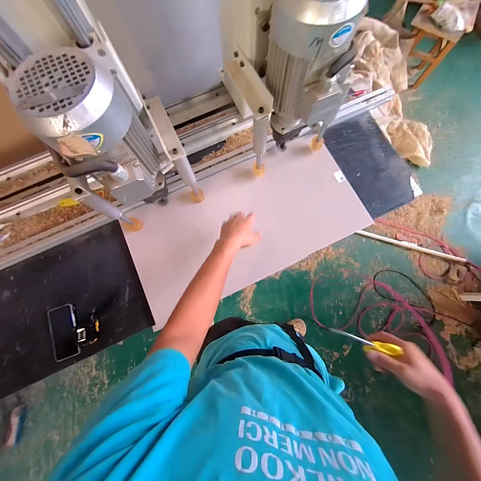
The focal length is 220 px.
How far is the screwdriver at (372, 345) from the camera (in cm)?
43.4
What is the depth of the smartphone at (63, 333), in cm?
65.1
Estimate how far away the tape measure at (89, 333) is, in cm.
64.9
